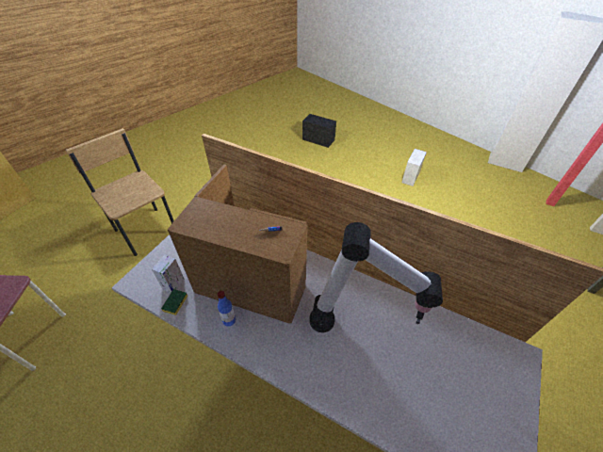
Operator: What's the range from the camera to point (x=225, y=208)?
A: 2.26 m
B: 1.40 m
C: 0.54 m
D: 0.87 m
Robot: B
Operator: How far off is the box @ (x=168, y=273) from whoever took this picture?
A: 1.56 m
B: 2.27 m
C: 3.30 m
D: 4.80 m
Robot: A
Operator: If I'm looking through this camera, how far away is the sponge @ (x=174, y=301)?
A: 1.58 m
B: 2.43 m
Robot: A
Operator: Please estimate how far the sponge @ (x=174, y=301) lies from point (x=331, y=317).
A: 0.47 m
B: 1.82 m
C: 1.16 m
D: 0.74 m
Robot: D
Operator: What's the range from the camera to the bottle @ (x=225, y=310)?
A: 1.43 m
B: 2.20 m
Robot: A
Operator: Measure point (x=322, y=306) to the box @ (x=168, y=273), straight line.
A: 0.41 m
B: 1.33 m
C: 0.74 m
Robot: C
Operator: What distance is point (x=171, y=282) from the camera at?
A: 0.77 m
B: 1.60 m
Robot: B
